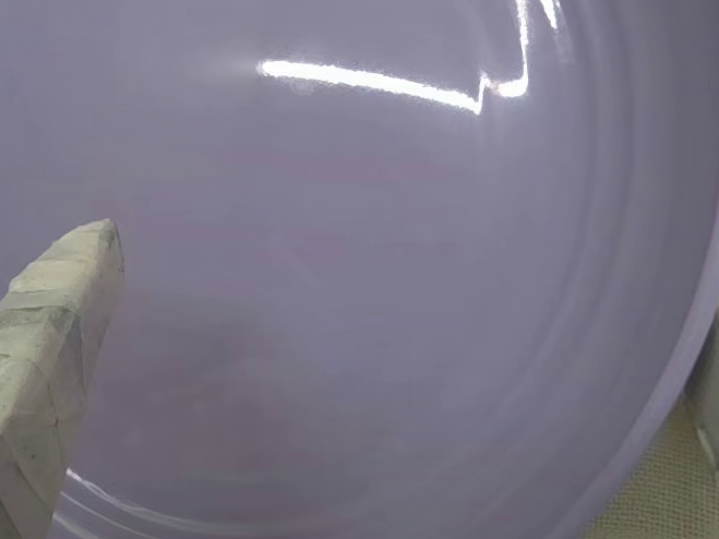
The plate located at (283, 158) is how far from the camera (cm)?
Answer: 13.3 cm
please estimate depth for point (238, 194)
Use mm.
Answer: 136 mm
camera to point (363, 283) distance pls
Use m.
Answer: 0.127 m
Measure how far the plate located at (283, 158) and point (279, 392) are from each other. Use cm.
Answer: 4.4 cm
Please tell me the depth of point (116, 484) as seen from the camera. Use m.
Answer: 0.136 m
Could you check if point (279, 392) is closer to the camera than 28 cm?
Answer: yes
